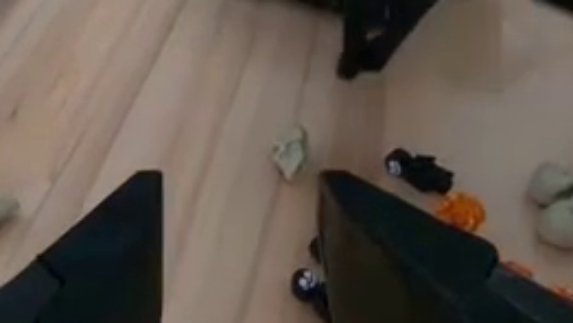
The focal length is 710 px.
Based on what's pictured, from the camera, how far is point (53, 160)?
37.9 centimetres

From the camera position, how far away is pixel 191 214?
0.360m

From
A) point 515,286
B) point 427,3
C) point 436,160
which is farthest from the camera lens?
point 436,160

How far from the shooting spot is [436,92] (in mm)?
429

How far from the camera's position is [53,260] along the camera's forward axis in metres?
0.073

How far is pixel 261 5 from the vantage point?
481 millimetres

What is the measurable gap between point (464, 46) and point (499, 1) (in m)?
0.060

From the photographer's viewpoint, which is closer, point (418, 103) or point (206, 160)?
point (206, 160)

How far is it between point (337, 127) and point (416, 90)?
0.189ft

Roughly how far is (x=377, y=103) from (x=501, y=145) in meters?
0.071

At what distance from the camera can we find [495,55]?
455mm

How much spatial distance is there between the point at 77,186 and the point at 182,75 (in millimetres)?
102

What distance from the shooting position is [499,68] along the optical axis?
447mm

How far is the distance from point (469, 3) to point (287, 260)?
24.6cm

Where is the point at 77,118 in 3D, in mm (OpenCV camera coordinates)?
(-121, -24, 400)

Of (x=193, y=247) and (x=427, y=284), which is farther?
(x=193, y=247)

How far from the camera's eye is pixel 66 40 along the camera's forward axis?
44.7 cm

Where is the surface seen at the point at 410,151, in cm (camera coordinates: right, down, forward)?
(6.5, -0.6, 39.7)

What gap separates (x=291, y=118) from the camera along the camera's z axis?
41.0cm

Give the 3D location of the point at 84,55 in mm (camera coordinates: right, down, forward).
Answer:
(-129, -67, 438)

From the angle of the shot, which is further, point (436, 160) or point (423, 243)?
point (436, 160)

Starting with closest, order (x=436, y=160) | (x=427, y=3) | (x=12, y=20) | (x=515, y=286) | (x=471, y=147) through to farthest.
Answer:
(x=515, y=286), (x=427, y=3), (x=436, y=160), (x=471, y=147), (x=12, y=20)

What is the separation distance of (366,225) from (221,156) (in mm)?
304
